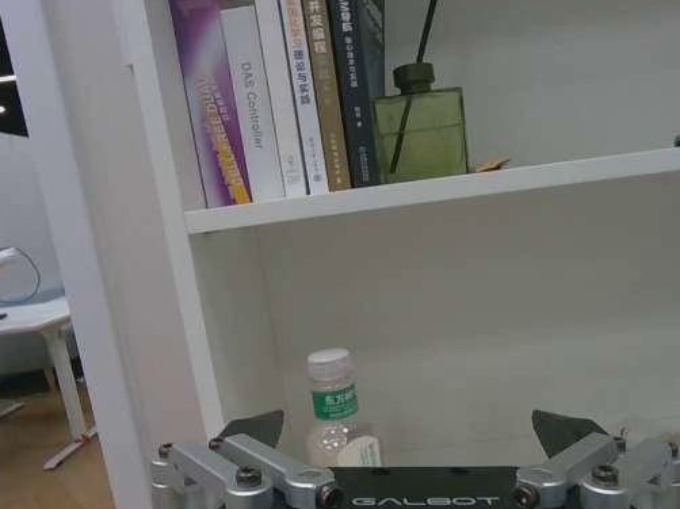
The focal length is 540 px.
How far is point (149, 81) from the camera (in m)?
0.411
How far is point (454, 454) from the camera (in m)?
0.700
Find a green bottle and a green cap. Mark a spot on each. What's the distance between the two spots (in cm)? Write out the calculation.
Green bottle: at (431, 148), depth ~ 53.0 cm
Green cap: at (413, 77), depth ~ 52.1 cm
Difference in the image plane ~ 6.9 cm
Depth difference = 53.0 - 52.1 = 0.9 cm
Straight-line distance = sqrt(difference in the image plane**2 + depth difference**2) = sqrt(6.9**2 + 0.9**2) = 7.0 cm
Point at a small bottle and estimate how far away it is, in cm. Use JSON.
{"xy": [339, 440], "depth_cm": 47.7}
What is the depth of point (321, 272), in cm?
68.0
